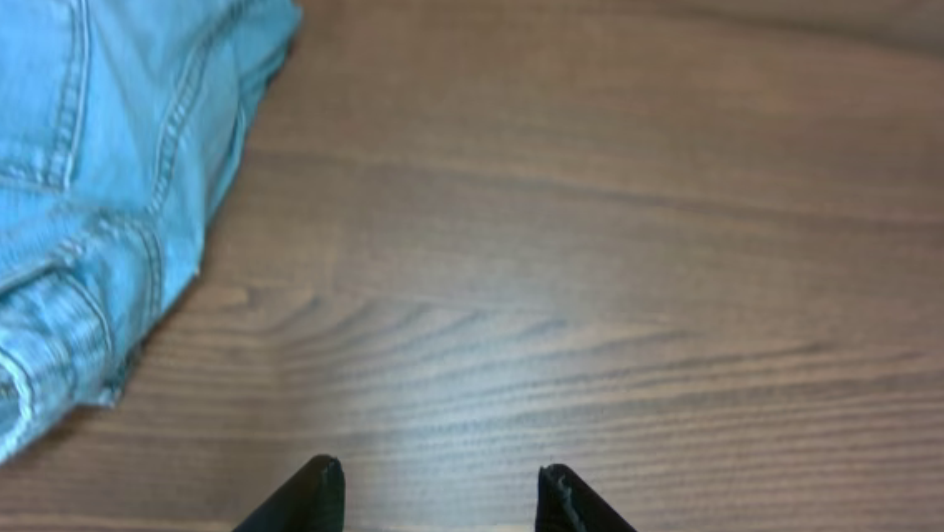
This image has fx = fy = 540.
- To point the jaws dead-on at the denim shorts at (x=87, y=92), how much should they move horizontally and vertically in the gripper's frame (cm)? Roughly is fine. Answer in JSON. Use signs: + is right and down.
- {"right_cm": -18, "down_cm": -4}
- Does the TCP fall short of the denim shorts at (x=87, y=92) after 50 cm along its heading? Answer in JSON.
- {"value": false}
